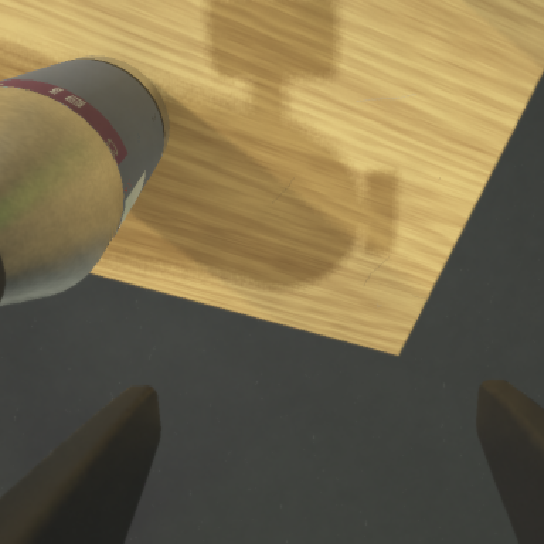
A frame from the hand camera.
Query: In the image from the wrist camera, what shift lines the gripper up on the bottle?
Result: Shift it 2.4 inches left and 1.9 inches up.
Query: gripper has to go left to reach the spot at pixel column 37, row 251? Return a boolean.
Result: true
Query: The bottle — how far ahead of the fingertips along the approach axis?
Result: 0.8 inches.
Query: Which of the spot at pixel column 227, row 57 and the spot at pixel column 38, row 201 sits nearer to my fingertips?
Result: My pick is the spot at pixel column 38, row 201.
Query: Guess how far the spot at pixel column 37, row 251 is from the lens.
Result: Estimated at 4.8 inches.
